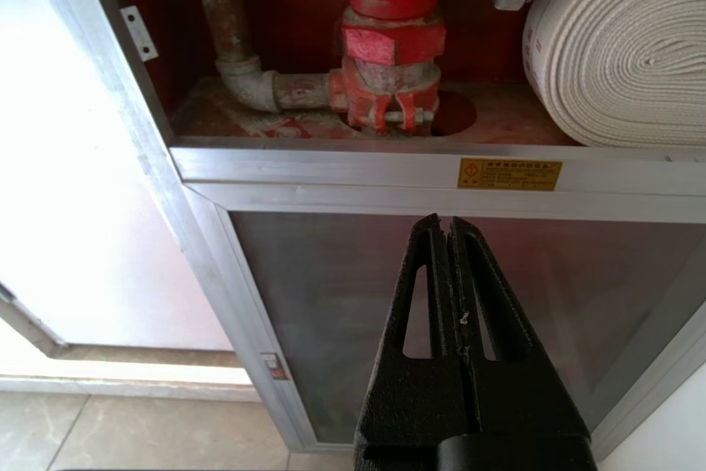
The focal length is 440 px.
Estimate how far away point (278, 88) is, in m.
0.434
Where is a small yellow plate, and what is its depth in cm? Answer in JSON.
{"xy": [509, 175], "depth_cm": 40.3}
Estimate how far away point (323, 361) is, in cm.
67.7
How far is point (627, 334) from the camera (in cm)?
60.3
